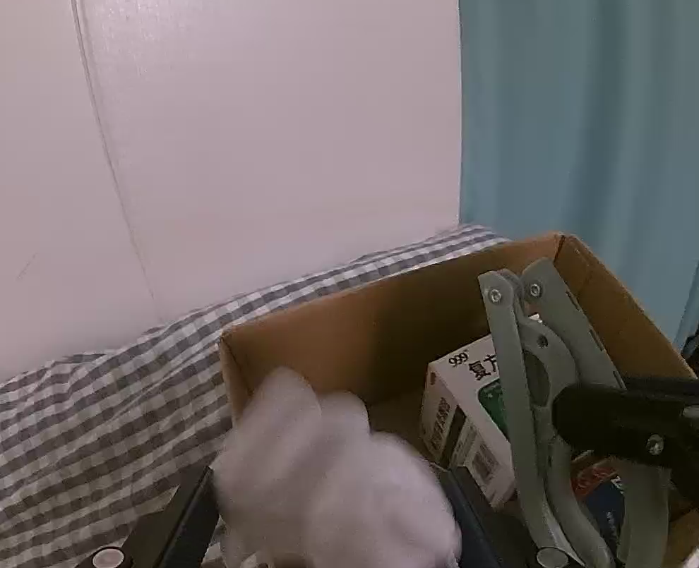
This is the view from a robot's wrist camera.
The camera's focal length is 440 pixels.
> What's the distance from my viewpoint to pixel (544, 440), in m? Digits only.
0.131
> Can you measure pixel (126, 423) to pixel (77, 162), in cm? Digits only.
19.5
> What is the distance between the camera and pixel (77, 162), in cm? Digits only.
26.6
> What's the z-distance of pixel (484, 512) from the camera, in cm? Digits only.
8.3
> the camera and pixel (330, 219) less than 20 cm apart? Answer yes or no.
no
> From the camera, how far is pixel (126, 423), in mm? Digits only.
263
